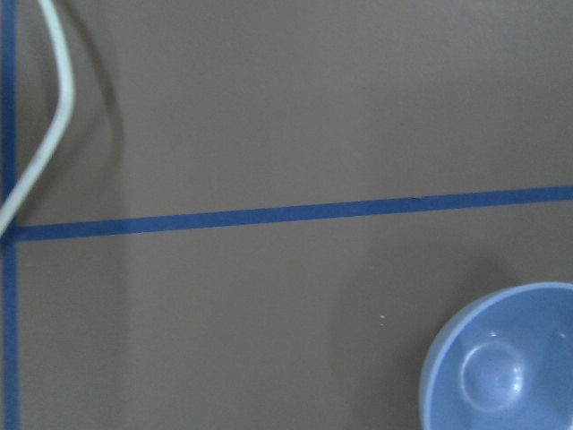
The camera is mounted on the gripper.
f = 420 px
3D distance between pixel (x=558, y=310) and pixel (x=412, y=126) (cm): 14.5
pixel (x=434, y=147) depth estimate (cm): 27.9
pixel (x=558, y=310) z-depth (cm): 25.0
